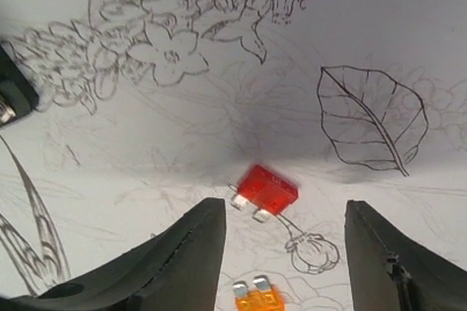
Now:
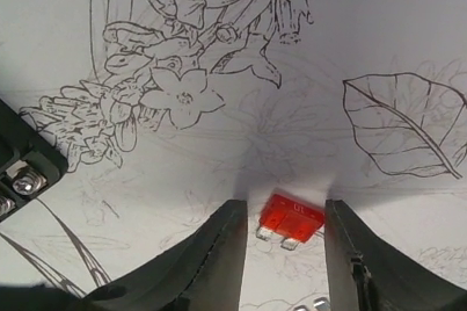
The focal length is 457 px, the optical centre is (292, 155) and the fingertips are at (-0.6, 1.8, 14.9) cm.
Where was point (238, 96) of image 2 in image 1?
[222, 64]
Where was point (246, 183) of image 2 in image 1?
[212, 149]
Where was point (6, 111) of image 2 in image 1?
out of view
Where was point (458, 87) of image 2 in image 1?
[419, 92]
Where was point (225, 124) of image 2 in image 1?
[205, 89]
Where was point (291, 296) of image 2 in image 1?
[233, 270]
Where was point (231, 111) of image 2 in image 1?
[213, 78]
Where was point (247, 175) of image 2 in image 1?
[215, 142]
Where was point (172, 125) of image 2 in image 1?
[153, 81]
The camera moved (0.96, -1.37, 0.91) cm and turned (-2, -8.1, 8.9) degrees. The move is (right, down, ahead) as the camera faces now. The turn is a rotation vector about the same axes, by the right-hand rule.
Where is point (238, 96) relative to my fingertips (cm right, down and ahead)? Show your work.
Match in image 1: (222, 64)
Lens distortion: small
Without the rotation = (222, 64) rotated by (2, 8.1, -8.9) degrees = (272, 56)
Parallax in y = 56 − 96 = -40 px
Pixels from centre = 56 − 155 = -99 px
Depth = (focal length × move down − pixels from centre × move ahead) ÷ parallax = (457 × (-1.37) − (-99) × 0.91) ÷ (-40) = (-626.09 − (-90.09)) ÷ (-40) = -536 ÷ (-40) = 13.4 cm
Right of the camera = (x − centre x) × depth ÷ focal length = (238 − 292) × 13.4 ÷ 457 = -1.6 cm
Down from the camera = (y − centre y) × depth ÷ focal length = (96 − 155) × 13.4 ÷ 457 = -1.7 cm
Offset = (right, down, depth) − fingertips = (-1.6, -1.7, 13.4) − (-0.6, 1.8, 14.9) = (-1.0, -3.5, -1.5) cm
Between the fingers? no
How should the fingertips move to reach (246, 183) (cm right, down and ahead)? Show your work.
Match in image 1: (212, 149)
Lens distortion: small
Without the rotation = (212, 149) rotated by (2, 8.1, -8.9) degrees = (276, 141)
Parallax in y = 141 − 183 = -42 px
Pixels from centre = 141 − 155 = -14 px
Depth = (focal length × move down − pixels from centre × move ahead) ÷ parallax = (457 × (-1.37) − (-14) × 0.91) ÷ (-42) = (-626.09 − (-12.74)) ÷ (-42) = -613.35 ÷ (-42) = 14.6 cm
Right of the camera = (x − centre x) × depth ÷ focal length = (246 − 292) × 14.6 ÷ 457 = -1.5 cm
Down from the camera = (y − centre y) × depth ÷ focal length = (183 − 155) × 14.6 ÷ 457 = 0.9 cm
Offset = (right, down, depth) − fingertips = (-1.5, 0.9, 14.6) − (-0.6, 1.8, 14.9) = (-0.9, -0.9, -0.3) cm
Between the fingers? maybe
